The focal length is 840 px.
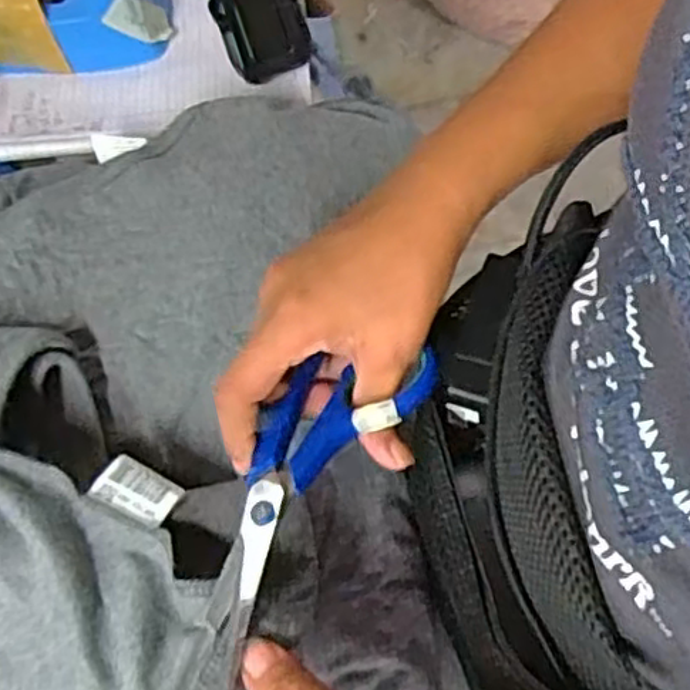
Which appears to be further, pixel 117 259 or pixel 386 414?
pixel 117 259

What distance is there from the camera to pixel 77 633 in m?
0.347

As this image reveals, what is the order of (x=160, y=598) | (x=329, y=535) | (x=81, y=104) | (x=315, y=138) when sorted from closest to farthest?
(x=160, y=598), (x=329, y=535), (x=315, y=138), (x=81, y=104)

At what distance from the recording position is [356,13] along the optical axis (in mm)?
1600

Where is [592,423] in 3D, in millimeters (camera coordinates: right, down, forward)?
(84, 26, 279)

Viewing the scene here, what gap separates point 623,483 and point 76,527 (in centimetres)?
22.4

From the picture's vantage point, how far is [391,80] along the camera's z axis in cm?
153.3

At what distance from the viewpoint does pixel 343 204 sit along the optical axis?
44.9 centimetres

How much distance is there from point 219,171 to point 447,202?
0.505 feet

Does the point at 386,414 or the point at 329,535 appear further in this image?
the point at 329,535

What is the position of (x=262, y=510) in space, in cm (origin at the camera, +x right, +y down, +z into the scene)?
(-3.2, 6.5, 34.4)

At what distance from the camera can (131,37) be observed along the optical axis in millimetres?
542

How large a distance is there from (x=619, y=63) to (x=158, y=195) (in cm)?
24.3

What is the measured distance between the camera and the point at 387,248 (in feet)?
1.134

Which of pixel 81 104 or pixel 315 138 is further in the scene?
pixel 81 104

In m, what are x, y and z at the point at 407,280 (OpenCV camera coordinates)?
(0.027, -0.027, 0.349)

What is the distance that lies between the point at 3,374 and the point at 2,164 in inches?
7.90

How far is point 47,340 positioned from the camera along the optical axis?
404 millimetres

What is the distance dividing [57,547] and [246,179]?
0.663 feet

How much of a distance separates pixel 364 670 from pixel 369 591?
0.111 feet

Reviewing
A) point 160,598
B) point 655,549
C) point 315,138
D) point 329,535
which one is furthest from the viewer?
point 315,138

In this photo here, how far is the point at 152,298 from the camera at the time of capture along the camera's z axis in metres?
0.432

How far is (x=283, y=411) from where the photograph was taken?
0.366 metres
